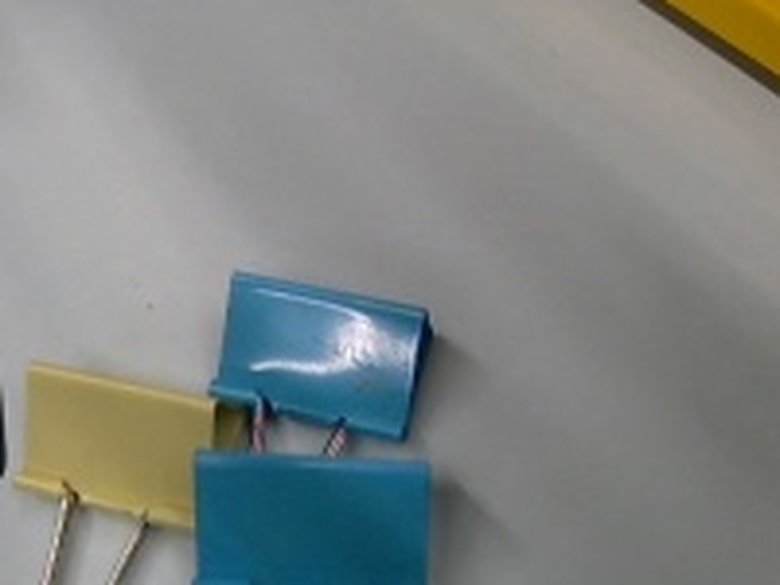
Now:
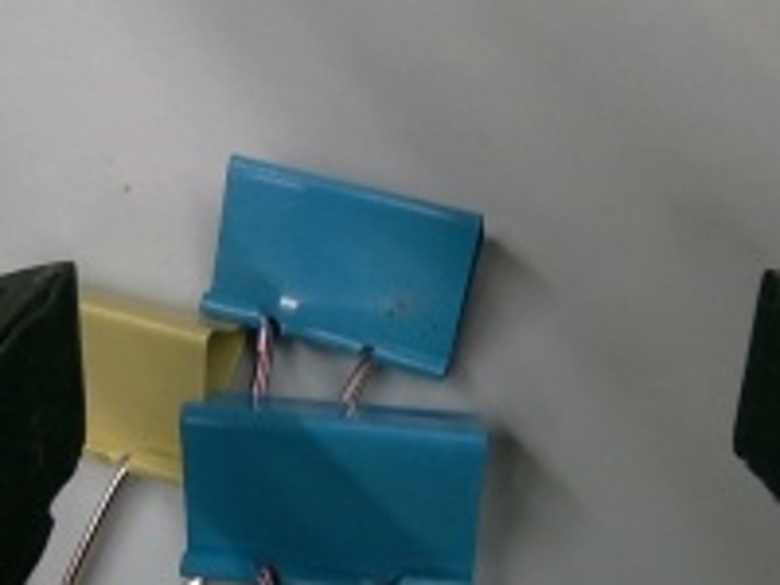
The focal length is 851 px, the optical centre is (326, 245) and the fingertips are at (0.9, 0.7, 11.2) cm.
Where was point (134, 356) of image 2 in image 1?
[154, 425]
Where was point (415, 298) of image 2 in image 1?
[376, 376]
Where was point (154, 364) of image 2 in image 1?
[170, 432]
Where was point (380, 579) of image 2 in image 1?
out of view
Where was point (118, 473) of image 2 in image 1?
[139, 526]
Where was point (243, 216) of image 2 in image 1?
[242, 317]
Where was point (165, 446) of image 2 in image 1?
[181, 501]
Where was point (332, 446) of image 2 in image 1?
[311, 481]
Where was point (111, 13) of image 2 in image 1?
[138, 174]
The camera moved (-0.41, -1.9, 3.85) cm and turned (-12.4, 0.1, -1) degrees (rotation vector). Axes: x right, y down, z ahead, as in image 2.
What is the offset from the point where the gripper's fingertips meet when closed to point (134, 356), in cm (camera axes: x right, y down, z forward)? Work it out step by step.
Match in image 1: (154, 425)
Lens distortion: small
Corrected for the turn = (154, 425) rotated by (12.4, -0.1, 1) degrees = (155, 235)
Disparity in y = 235 - 356 = -121 px
Pixels from centre = 235 - 245 = -10 px
Depth = (focal length × move down - pixels from centre × move ahead) / disparity = (851 × (-1.9) - (-10) × 3.85) / (-121) = (-1616.9 - (-38.5)) / (-121) = -1578.4 / (-121) = 13.0 cm
Right of the camera = (x - centre x) × depth / focal length = (134 - 326) × 13.0 / 851 = -2.9 cm
Down from the camera = (y - centre y) × depth / focal length = (356 - 245) × 13.0 / 851 = 1.7 cm
Offset = (right, down, depth) - fingertips = (-2.9, 1.7, 13.0) - (0.9, 0.7, 11.2) = (-3.8, 1.0, 1.8) cm
Between the fingers? maybe
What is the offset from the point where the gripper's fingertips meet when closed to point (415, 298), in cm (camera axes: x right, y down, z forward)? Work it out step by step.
Match in image 1: (376, 376)
Lens distortion: small
Corrected for the turn = (376, 376) rotated by (12.4, -0.1, 1) degrees = (373, 192)
Disparity in y = 192 - 298 = -106 px
Pixels from centre = 192 - 245 = -53 px
Depth = (focal length × move down - pixels from centre × move ahead) / disparity = (851 × (-1.9) - (-53) × 3.85) / (-106) = (-1616.9 - (-204.05)) / (-106) = -1412.85 / (-106) = 13.3 cm
Right of the camera = (x - centre x) × depth / focal length = (415 - 326) × 13.3 / 851 = 1.4 cm
Down from the camera = (y - centre y) × depth / focal length = (298 - 245) × 13.3 / 851 = 0.8 cm
Offset = (right, down, depth) - fingertips = (1.4, 0.8, 13.3) - (0.9, 0.7, 11.2) = (0.5, 0.1, 2.1) cm
Between the fingers? no
